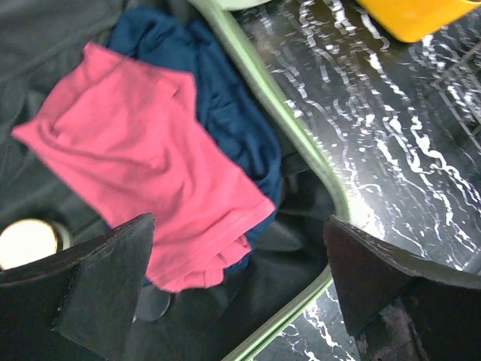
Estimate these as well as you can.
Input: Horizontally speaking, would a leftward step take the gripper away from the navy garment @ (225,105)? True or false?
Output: False.
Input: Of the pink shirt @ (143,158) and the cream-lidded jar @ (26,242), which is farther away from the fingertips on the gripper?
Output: The cream-lidded jar.
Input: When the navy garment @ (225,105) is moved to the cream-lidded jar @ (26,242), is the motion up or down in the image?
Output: Down.
